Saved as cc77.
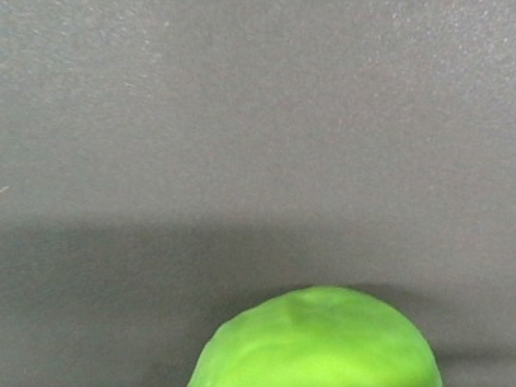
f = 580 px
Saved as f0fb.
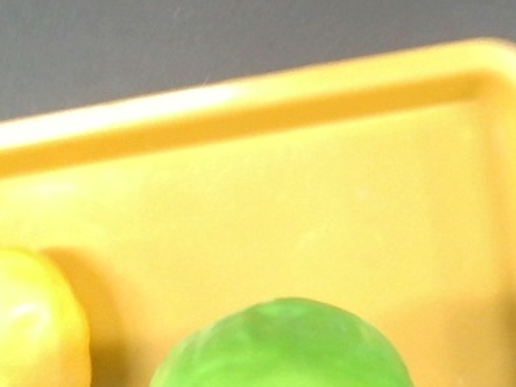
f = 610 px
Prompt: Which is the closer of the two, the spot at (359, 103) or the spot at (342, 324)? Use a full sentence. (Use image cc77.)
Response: The spot at (359, 103) and the spot at (342, 324) differ in depth, and the closer of them is the spot at (342, 324).

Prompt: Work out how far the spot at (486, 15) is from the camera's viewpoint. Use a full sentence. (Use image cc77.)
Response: The distance from the camera to the spot at (486, 15) comes out to 0.171 m.

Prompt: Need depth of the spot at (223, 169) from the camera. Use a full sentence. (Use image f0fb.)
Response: The depth of the spot at (223, 169) is 0.319 m.

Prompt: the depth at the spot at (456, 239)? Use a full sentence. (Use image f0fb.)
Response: The depth of the spot at (456, 239) is 0.301 m.

